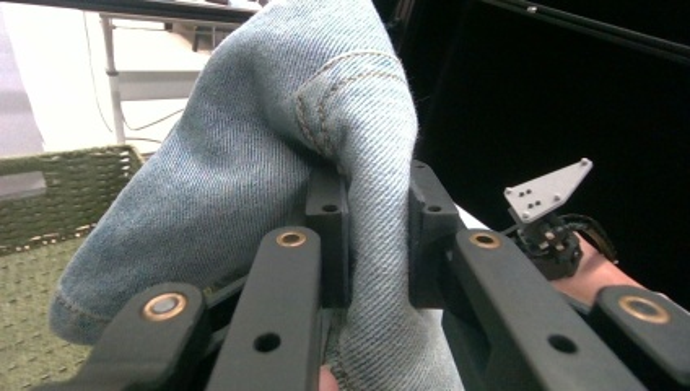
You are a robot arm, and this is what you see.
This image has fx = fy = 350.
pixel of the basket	(65, 196)
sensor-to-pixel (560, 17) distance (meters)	1.10
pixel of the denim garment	(269, 153)
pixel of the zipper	Not in the image
